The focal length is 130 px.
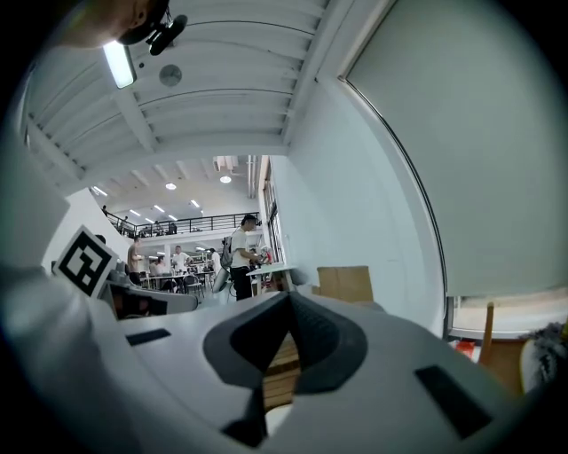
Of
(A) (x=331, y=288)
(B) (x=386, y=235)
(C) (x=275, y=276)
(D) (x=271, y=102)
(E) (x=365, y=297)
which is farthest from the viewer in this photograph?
(C) (x=275, y=276)

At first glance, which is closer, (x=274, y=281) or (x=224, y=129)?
(x=224, y=129)

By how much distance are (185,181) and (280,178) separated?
552.3 cm

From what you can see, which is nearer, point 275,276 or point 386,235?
point 386,235

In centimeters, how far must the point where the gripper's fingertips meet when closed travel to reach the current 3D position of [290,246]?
215.4

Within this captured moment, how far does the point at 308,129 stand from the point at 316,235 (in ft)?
3.667

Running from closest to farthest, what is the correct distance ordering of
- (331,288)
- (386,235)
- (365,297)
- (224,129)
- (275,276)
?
(386,235) → (365,297) → (331,288) → (224,129) → (275,276)

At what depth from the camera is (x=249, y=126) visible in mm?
1540

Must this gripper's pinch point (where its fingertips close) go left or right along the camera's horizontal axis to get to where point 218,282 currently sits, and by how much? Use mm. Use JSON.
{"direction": "left", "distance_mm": 910}

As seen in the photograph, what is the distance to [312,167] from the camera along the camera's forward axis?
1.263 m

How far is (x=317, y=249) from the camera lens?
1352mm

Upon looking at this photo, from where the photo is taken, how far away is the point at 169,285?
2.357 m

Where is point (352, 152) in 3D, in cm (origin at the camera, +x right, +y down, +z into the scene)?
(41.2, -46.4, 74.5)

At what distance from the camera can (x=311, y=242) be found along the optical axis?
148.6 centimetres

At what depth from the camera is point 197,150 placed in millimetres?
1404

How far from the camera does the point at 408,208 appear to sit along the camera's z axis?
46.3cm

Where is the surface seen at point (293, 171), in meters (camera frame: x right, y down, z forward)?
(0.072, -0.748, 1.772)

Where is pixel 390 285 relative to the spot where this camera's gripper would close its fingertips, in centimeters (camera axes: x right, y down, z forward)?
(55.1, 26.3, 46.6)

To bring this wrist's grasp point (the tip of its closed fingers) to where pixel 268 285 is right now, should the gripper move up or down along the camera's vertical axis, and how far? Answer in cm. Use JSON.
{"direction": "down", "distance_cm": 86.6}

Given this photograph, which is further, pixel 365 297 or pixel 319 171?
pixel 319 171

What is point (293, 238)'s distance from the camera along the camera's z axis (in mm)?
2057

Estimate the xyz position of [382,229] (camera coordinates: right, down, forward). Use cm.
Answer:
(49.7, 1.9, 61.8)

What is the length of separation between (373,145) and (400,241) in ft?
1.679

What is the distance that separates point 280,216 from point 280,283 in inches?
52.24

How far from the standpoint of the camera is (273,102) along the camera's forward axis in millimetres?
1273

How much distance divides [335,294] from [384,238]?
2.165 feet

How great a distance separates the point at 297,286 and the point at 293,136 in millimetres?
1929
